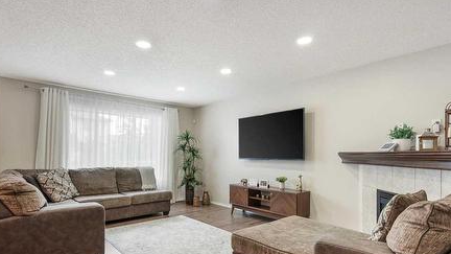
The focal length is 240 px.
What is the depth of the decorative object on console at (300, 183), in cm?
401.2
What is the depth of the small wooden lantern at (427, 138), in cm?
246.5
